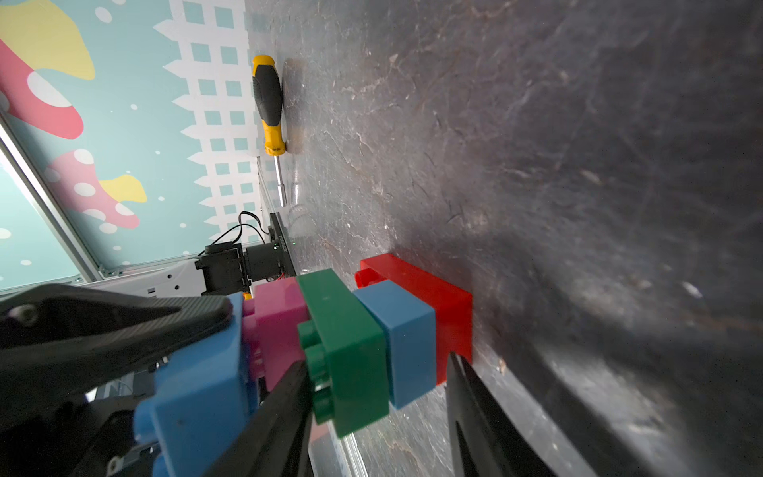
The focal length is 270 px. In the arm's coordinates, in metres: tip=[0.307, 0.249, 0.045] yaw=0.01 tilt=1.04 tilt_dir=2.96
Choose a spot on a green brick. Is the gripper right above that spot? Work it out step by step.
Green brick: pixel (343, 343)
Where the gripper would land: (377, 383)
Gap right in the picture ≈ 0.000 m
Gap up in the picture ≈ 0.021 m
Picture right, in the arm's axes = (cos(yaw), sin(yaw)) = (cos(0.01), sin(0.01)) = (1.000, 0.010)
Picture up, in the arm's axes = (-sin(yaw), cos(yaw)) = (-0.010, 1.000)
Move = gap right * picture right + gap up * picture up = 0.000 * (1.000, 0.010) + 0.021 * (-0.010, 1.000) = (0.000, 0.021) m
Target = tip + move = (0.307, 0.249) + (0.000, 0.021) = (0.307, 0.270) m
Distance to move = sqrt(0.000^2 + 0.021^2) = 0.021 m
Lined up (within 0.02 m)? 0.021 >= 0.02, so no
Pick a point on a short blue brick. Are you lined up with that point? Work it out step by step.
Short blue brick: pixel (401, 313)
Where the gripper would land: (377, 383)
Gap right in the picture ≈ -0.001 m
Gap up in the picture ≈ 0.023 m
Picture right, in the arm's axes = (cos(yaw), sin(yaw)) = (cos(0.01), sin(0.01)) = (1.000, 0.010)
Picture up, in the arm's axes = (-sin(yaw), cos(yaw)) = (-0.010, 1.000)
Move = gap right * picture right + gap up * picture up = -0.001 * (1.000, 0.010) + 0.023 * (-0.010, 1.000) = (-0.001, 0.023) m
Target = tip + move = (0.307, 0.249) + (-0.001, 0.023) = (0.306, 0.272) m
Distance to move = sqrt((-0.001)^2 + 0.023^2) = 0.023 m
Lined up (within 0.02 m)? 0.023 >= 0.02, so no
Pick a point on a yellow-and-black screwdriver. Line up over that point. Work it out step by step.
Yellow-and-black screwdriver: pixel (268, 95)
Where the gripper would land: (377, 383)
Gap right in the picture ≈ -0.297 m
Gap up in the picture ≈ 0.127 m
Picture right, in the arm's axes = (cos(yaw), sin(yaw)) = (cos(0.01), sin(0.01)) = (1.000, 0.010)
Picture up, in the arm's axes = (-sin(yaw), cos(yaw)) = (-0.010, 1.000)
Move = gap right * picture right + gap up * picture up = -0.297 * (1.000, 0.010) + 0.127 * (-0.010, 1.000) = (-0.298, 0.124) m
Target = tip + move = (0.307, 0.249) + (-0.298, 0.124) = (0.009, 0.373) m
Distance to move = sqrt((-0.298)^2 + 0.124^2) = 0.323 m
Lined up already (within 0.02 m)? 0.323 >= 0.02, so no
